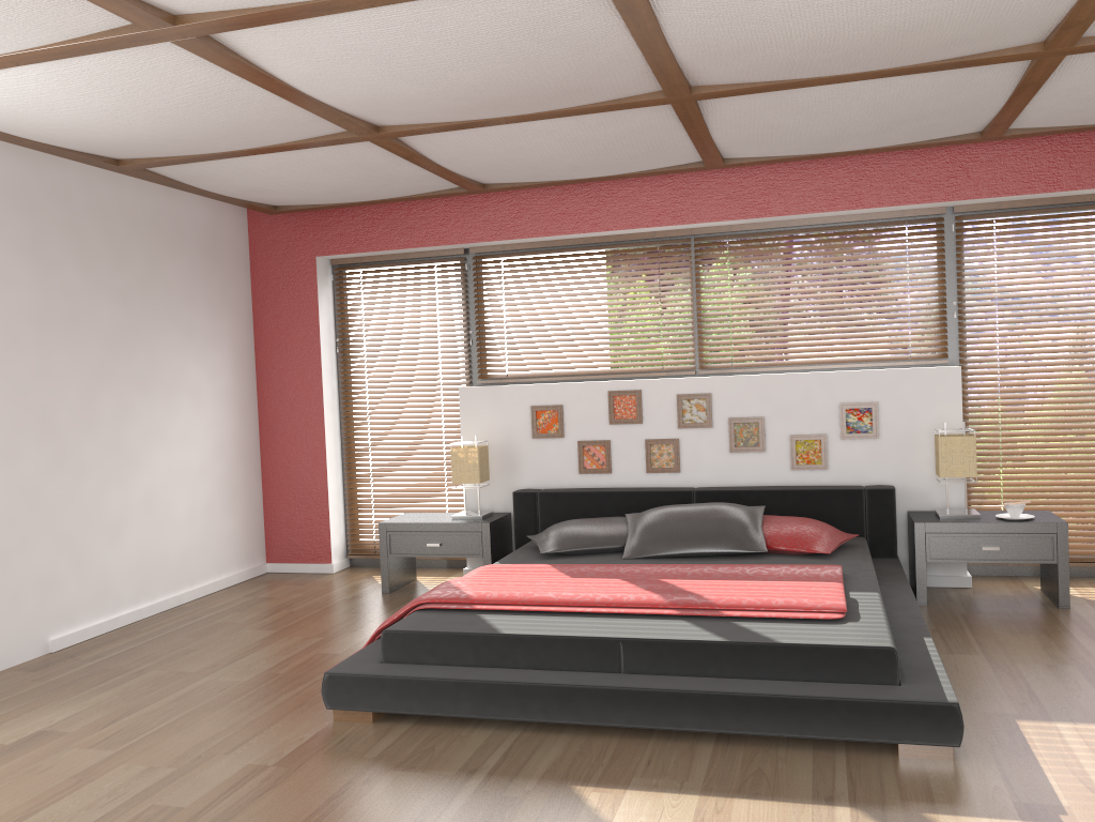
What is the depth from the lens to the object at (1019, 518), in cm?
479.3
